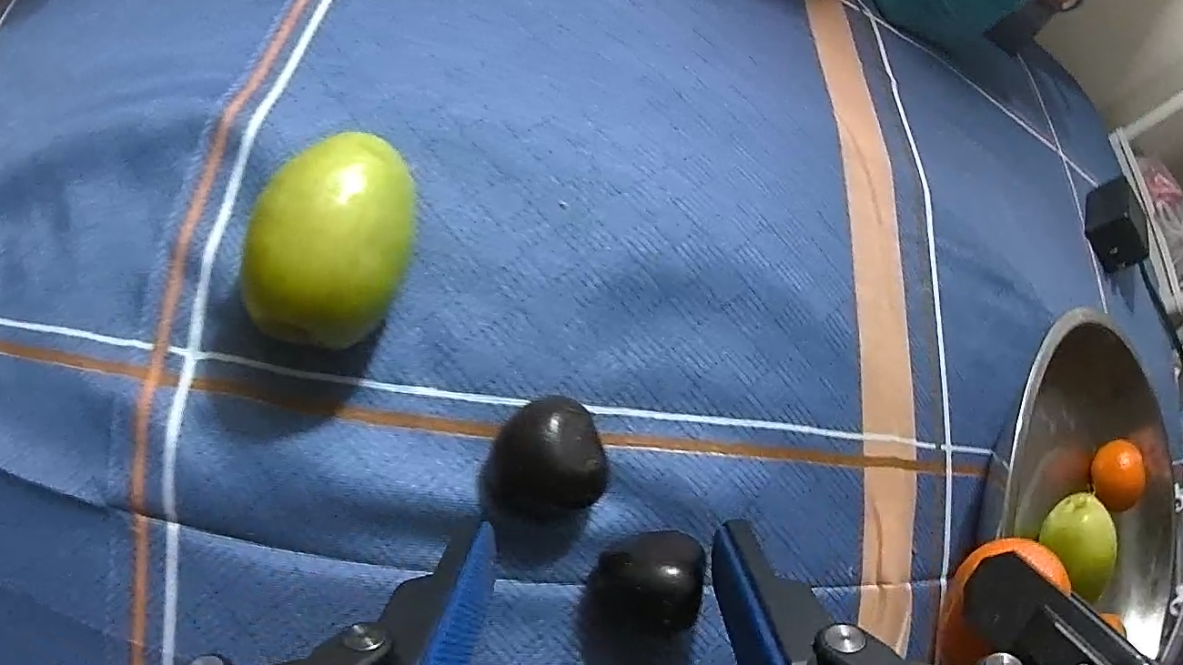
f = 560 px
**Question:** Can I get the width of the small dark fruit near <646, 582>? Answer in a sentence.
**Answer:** Side to side, the width of the small dark fruit near <646, 582> is about 2.5 centimetres.

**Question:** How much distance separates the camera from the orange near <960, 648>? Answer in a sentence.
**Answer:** By my estimate, the orange near <960, 648> is 10.1 centimetres from the camera.

